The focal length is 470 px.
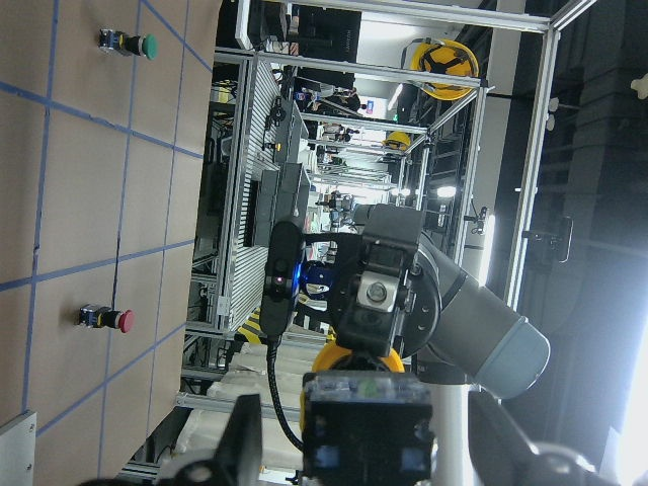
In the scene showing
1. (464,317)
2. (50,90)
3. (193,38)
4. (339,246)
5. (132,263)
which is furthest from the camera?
(193,38)

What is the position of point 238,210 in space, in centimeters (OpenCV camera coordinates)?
(-36.6, -14.5, 194.6)

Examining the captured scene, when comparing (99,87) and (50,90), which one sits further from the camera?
(99,87)

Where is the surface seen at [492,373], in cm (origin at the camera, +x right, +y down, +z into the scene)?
(14.8, 11.4, 41.8)

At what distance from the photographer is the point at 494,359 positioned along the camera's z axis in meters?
0.414

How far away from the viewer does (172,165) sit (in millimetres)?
1103

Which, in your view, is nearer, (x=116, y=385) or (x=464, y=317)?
(x=464, y=317)

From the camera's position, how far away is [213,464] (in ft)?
0.383

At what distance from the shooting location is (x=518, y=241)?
136.0 centimetres

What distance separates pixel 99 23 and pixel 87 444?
0.725 metres

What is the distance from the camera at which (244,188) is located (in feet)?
6.460

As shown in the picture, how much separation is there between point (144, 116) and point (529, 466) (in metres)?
0.944

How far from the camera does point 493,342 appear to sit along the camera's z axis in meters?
0.412

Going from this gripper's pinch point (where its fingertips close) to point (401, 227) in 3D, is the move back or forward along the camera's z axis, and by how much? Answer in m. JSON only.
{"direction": "forward", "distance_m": 0.090}

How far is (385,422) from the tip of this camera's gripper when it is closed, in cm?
4.4

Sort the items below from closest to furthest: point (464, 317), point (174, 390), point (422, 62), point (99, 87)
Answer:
point (464, 317), point (99, 87), point (174, 390), point (422, 62)

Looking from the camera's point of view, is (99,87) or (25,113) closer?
(25,113)

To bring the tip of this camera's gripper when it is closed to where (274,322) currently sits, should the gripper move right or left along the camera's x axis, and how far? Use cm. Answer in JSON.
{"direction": "left", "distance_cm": 5.0}

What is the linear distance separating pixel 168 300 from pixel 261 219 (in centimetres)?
99.1

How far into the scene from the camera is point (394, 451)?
198 mm

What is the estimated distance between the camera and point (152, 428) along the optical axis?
1.201 metres

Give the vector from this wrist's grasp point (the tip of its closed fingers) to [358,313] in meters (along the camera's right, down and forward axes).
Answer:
(0.004, -0.023, 0.077)

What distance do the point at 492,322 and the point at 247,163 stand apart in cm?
166.8

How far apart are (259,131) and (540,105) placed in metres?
1.195

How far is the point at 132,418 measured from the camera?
106.0 centimetres

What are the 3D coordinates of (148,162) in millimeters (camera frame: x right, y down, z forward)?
(-366, -169, 964)

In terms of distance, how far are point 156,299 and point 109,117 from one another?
0.474 m
